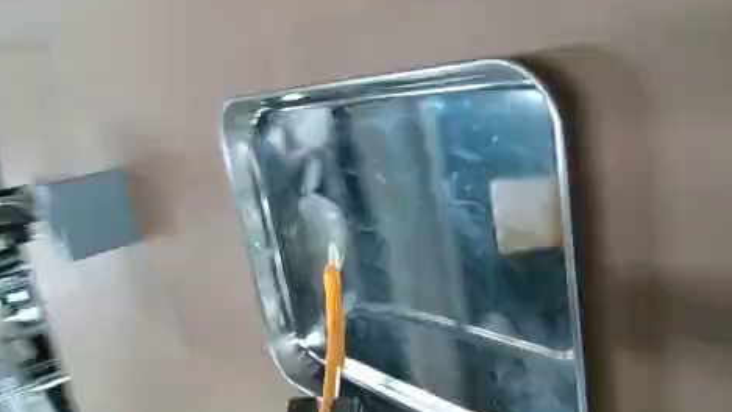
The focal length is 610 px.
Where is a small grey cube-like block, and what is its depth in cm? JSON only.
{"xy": [88, 209], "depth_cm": 68.6}
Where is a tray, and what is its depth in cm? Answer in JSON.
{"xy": [431, 170], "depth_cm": 28.7}
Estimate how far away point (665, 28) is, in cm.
18.7
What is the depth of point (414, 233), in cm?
31.1
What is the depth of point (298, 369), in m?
0.434
